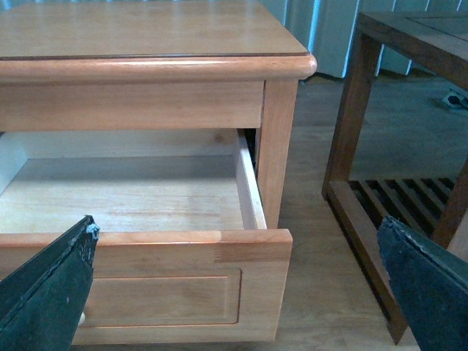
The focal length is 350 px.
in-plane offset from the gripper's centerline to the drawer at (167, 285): 4 centimeters left and 18 centimeters down.
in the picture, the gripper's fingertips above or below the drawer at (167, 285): Above.
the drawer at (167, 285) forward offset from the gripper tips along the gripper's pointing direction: 12 centimeters.
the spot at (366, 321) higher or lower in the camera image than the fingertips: Lower.
